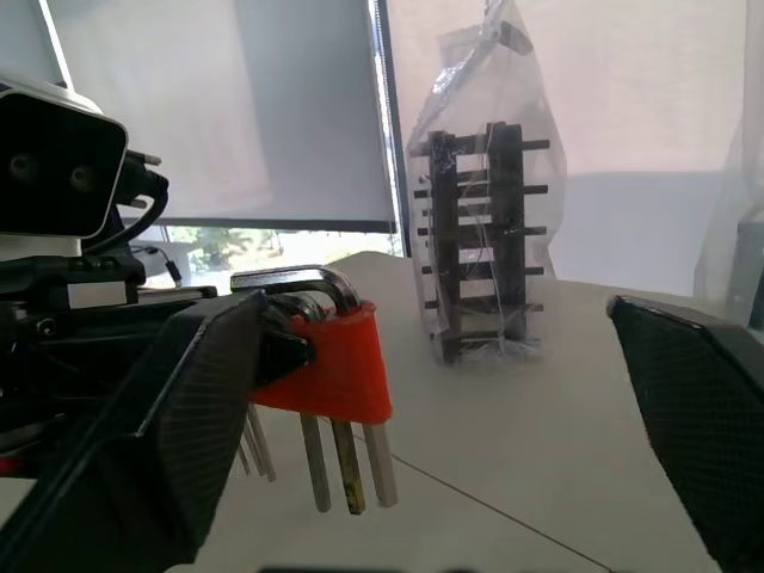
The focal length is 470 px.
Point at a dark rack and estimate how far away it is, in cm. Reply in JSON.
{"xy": [499, 185], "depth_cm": 41.3}
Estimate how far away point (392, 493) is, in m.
0.140
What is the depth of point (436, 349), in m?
0.450
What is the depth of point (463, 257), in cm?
43.5
